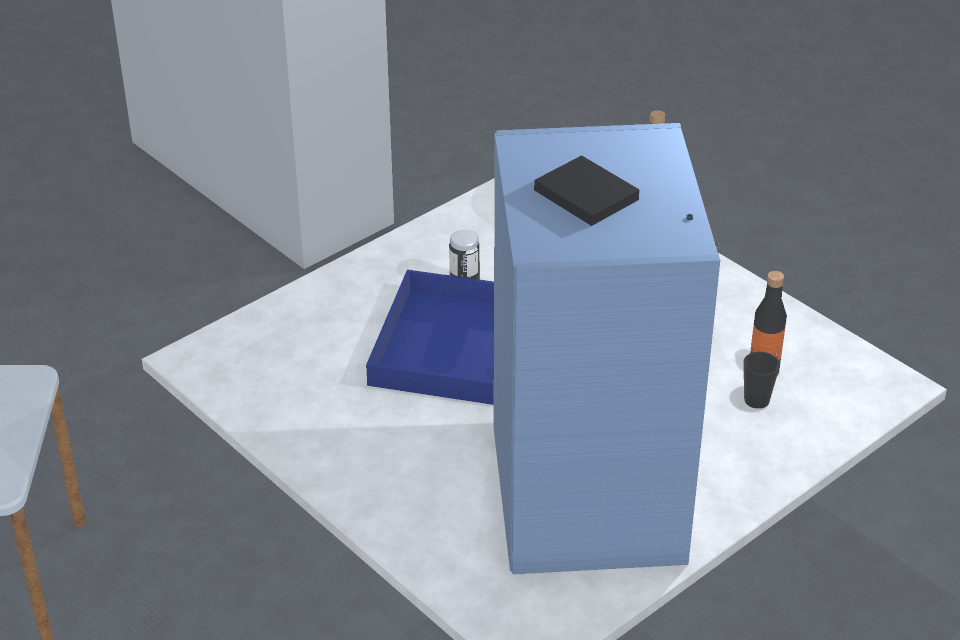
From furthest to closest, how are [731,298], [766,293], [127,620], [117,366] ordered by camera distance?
1. [117,366]
2. [127,620]
3. [731,298]
4. [766,293]

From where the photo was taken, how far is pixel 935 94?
5.536 meters

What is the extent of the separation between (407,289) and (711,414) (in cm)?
68.5

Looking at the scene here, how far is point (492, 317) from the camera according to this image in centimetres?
355.3

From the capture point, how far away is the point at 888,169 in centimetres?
521.3

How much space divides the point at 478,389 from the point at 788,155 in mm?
2233

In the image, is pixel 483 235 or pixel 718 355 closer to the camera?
pixel 718 355

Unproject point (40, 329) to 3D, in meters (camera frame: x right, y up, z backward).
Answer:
(-1.157, -0.025, -4.641)

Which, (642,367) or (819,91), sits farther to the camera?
(819,91)

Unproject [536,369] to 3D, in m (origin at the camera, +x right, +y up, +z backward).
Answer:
(0.087, -0.077, -2.728)

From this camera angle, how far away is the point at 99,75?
18.489 ft

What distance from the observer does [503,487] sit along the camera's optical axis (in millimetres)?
3091

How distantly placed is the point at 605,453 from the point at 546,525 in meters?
0.184

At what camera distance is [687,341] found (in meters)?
2.714

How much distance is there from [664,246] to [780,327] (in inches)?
29.66

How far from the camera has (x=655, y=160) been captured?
111.25 inches

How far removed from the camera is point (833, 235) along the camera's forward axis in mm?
4958
